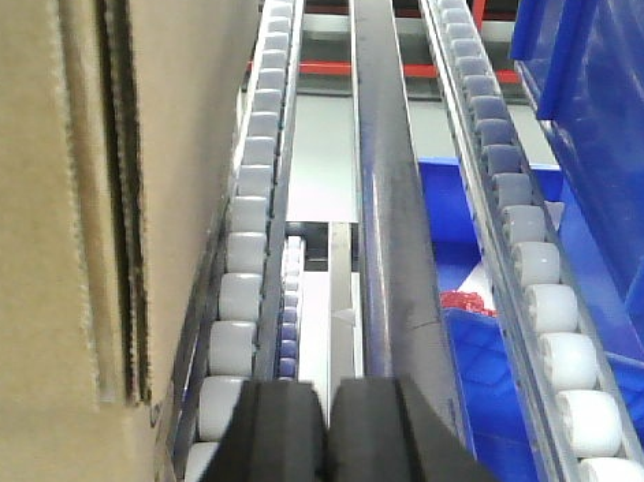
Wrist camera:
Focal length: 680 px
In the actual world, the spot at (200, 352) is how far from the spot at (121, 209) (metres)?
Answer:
Around 0.211 m.
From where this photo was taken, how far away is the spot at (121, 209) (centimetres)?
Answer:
Around 15.0 cm.
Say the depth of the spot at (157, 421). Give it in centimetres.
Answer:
Around 23.8 cm.
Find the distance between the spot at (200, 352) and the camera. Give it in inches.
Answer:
Around 13.8 in.
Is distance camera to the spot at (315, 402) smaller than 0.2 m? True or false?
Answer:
True.
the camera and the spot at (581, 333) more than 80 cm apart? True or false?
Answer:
False.
